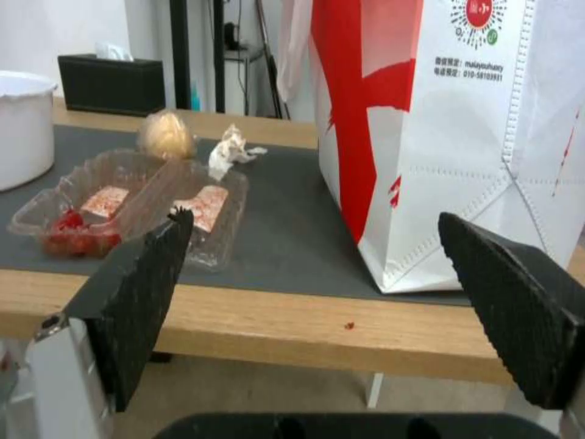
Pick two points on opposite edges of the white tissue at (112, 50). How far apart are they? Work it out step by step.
Actual span ~ 9.4 cm
Edges: (95, 49), (129, 52)
Span in the image = sqrt((129 - 95)**2 + (52 - 49)**2) = 34 px
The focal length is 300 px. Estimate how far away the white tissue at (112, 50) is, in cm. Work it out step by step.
Distance = focal length * actual span / span in the image = 300 * 9.4 / 34 = 82.9 cm
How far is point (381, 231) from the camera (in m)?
0.280
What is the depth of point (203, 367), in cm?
111.9
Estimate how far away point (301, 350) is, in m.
0.244
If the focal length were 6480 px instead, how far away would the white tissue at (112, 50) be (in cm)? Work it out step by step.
Distance = focal length * actual span / span in the image = 6480 * 9.4 / 34 = 1791.5 cm
